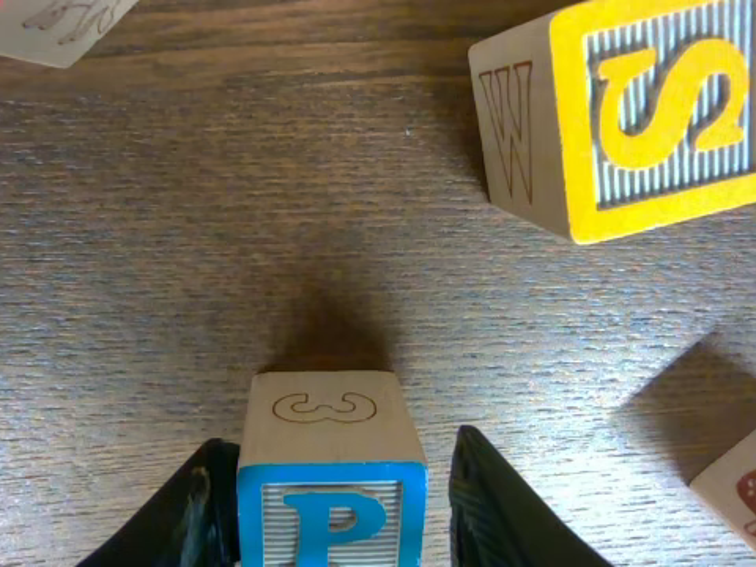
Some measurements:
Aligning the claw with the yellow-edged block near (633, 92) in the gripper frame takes 4.2 cm to the right and 6.5 cm up.
